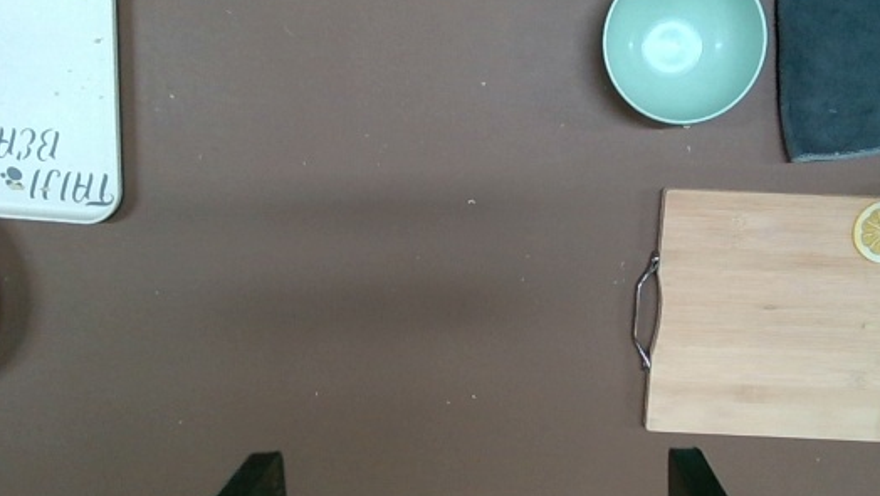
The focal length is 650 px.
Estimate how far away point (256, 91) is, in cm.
59.2
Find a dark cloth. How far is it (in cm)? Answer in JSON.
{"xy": [852, 15], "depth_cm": 56.8}
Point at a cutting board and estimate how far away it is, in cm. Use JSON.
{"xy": [786, 311], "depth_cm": 60.9}
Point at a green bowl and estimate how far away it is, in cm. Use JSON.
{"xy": [686, 37], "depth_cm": 56.8}
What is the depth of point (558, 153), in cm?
59.6
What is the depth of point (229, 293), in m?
0.62
